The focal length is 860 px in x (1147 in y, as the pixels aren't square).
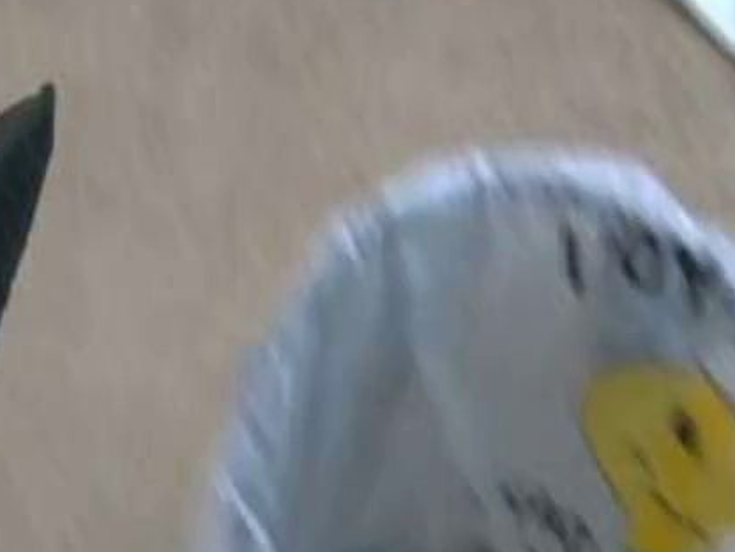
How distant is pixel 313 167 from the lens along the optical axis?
2.221 feet

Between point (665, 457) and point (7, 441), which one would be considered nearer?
point (665, 457)

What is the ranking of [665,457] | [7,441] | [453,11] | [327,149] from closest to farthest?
[665,457] < [7,441] < [327,149] < [453,11]

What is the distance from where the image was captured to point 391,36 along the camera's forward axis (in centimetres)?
76.2

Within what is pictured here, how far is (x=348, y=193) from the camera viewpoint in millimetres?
672

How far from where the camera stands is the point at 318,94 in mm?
710

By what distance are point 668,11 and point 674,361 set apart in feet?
1.97

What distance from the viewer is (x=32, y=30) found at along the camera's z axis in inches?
25.85

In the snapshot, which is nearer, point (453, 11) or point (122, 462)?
point (122, 462)

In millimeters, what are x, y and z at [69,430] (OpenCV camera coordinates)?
(-185, 71, 539)

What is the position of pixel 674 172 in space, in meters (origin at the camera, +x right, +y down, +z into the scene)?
(0.279, -0.072, 0.786)

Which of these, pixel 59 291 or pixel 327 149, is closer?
pixel 59 291

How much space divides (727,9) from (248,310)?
0.57m

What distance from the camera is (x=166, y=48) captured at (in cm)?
68.7

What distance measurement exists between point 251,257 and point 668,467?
334 millimetres

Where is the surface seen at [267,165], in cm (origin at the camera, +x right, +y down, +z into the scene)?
(-7.8, -6.6, 66.5)

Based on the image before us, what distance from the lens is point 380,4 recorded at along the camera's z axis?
777mm

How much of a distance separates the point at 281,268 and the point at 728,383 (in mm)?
348

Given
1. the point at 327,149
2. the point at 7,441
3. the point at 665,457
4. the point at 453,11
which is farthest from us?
the point at 453,11

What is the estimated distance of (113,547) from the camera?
519 millimetres

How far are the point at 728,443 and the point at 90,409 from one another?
0.37 meters

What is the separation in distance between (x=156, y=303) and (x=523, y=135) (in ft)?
1.12

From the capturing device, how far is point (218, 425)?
567 mm
